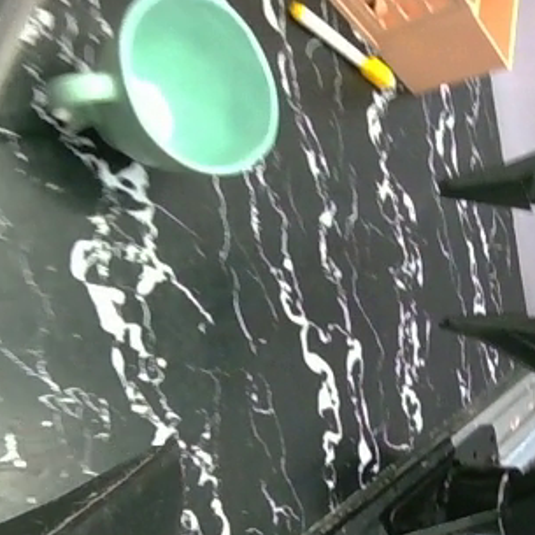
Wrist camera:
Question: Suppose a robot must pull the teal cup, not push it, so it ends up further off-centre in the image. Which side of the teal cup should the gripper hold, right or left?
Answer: left

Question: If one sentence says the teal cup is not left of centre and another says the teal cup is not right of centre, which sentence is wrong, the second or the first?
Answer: the first

